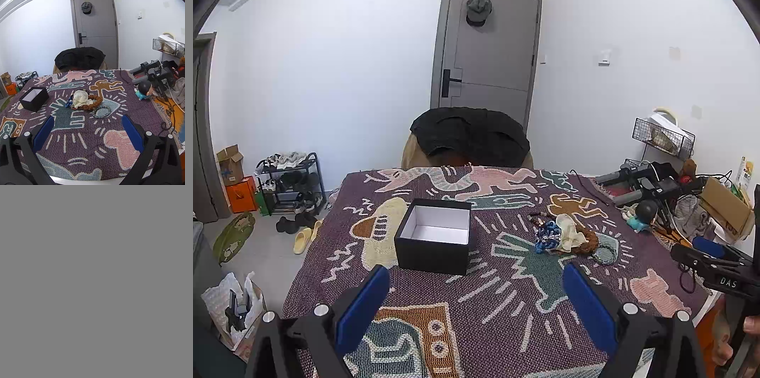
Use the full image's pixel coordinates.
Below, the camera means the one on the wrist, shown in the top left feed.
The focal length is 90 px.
Quick one: depth of the point at (133, 93), in centimetres? Answer: 39.5 cm
Which object has the greater depth, the point at (36, 33) or the small figurine at (143, 90)? Answer: the point at (36, 33)
The cream cloth pouch at (81, 98) is how far from the camera, in centimetres? Answer: 33.6 cm
